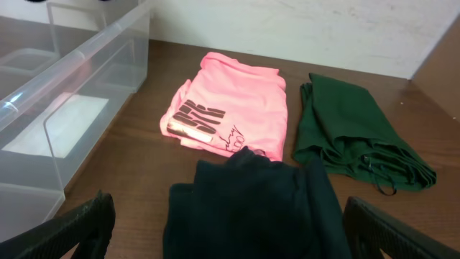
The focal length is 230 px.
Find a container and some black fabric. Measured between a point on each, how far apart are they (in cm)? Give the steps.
Container: at (67, 82), depth: about 19.8 cm
Black fabric: at (256, 211), depth: about 24.2 cm
Difference across the image: about 20.8 cm
Depth difference = 24.2 - 19.8 = 4.4 cm
Distance = sqrt(difference across the image^2 + depth difference^2) = sqrt(20.8^2 + 4.4^2) = 21.3 cm
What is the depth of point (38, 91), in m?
0.158
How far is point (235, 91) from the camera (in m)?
0.408
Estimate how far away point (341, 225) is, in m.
0.227
